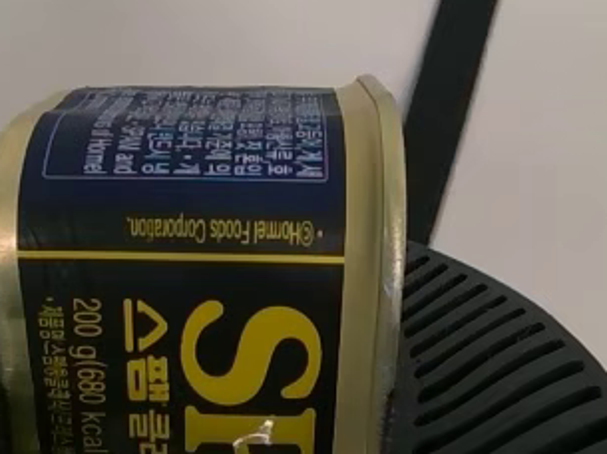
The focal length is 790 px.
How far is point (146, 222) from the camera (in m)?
0.087
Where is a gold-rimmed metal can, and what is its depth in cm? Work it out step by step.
Pixel: (184, 439)
Edge pixels: (8, 397), (385, 397)
Span in pixels = 385 − 8 = 377 px
True span ≈ 4.4 cm
Distance from the camera = focal length × true span ÷ span in pixels = 790 × 4.4 ÷ 377 = 9.2 cm
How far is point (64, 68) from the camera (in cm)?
26.9
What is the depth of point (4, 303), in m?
0.088
